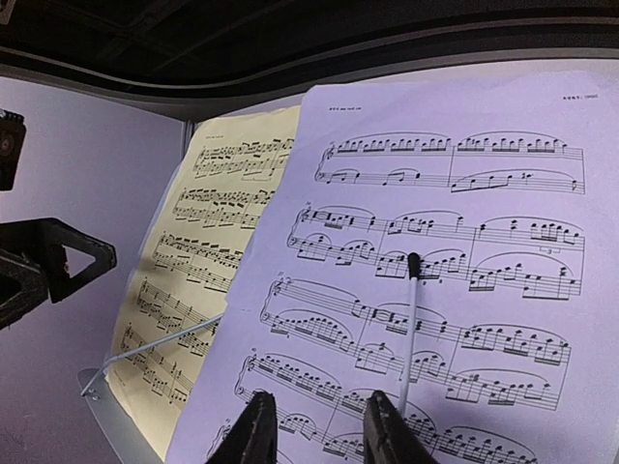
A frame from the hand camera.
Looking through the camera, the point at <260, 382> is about 16.4 cm away.
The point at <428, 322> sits 13.1 cm from the camera.
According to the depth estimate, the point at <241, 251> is 21.8 cm from the camera.
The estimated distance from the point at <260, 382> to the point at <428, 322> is 9.5 cm.
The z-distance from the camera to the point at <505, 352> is 10.8 cm.
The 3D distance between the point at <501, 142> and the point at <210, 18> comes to 289.7 cm.
